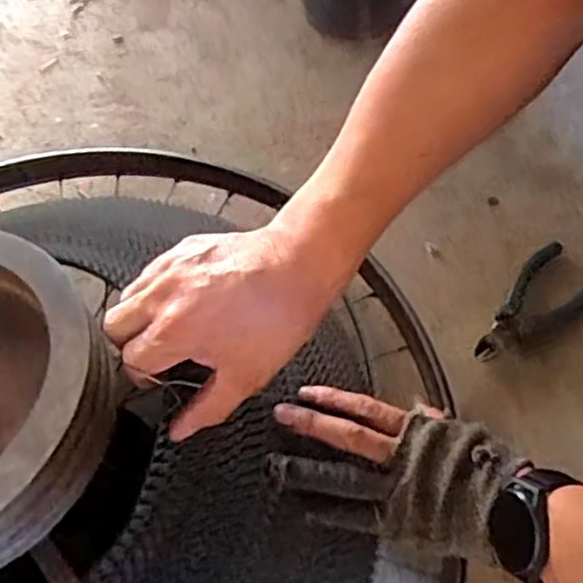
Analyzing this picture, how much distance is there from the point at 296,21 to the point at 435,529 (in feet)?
2.208

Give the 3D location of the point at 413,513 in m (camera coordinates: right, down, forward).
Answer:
(0.081, 0.143, 0.462)

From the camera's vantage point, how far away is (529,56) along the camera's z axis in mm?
337

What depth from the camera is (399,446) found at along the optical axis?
1.567 feet

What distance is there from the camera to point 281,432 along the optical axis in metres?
0.480

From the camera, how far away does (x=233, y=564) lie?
17.60 inches

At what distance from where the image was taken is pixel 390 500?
1.512 ft

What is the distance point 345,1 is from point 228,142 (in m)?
0.243

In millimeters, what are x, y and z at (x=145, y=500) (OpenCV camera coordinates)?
(-83, 119, 425)

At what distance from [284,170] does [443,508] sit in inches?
17.07

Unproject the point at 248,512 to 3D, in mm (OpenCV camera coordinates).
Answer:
(-25, 137, 456)

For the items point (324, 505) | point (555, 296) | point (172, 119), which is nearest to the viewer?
point (324, 505)

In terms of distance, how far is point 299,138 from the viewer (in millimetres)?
761

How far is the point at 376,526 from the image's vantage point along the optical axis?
0.470 metres

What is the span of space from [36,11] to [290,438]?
0.738 m

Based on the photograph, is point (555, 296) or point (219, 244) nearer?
point (219, 244)

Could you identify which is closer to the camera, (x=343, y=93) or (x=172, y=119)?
(x=343, y=93)

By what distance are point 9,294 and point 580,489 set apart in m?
0.368

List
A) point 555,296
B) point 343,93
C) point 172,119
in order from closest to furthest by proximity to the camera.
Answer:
point 555,296 < point 343,93 < point 172,119

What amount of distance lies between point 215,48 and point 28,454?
651 mm

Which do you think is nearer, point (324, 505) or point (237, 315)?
point (237, 315)

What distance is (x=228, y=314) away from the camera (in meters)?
0.382

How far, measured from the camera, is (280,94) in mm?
829
